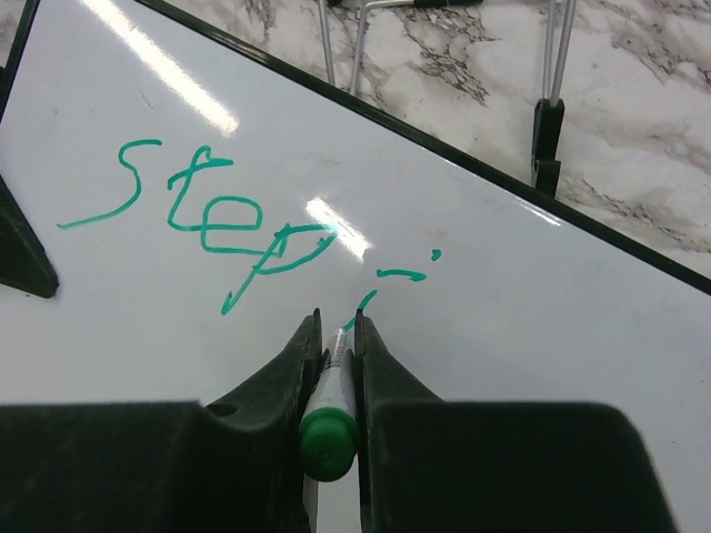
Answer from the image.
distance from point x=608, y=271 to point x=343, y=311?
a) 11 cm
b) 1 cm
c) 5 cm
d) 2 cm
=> a
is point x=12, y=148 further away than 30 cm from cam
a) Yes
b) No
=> b
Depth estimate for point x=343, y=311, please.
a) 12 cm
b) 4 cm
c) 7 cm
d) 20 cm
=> d
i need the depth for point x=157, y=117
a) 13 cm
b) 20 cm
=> b
